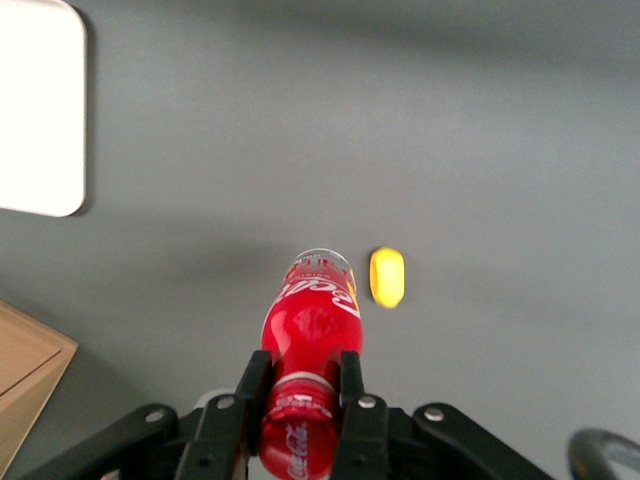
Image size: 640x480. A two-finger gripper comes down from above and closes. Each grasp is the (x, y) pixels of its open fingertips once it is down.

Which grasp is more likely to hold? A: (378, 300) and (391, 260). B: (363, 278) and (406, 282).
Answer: B

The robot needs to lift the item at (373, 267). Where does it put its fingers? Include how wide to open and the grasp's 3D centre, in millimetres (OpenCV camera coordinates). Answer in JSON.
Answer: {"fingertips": [[362, 275], [408, 274]], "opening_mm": 63, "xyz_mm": [83, 48, 530]}

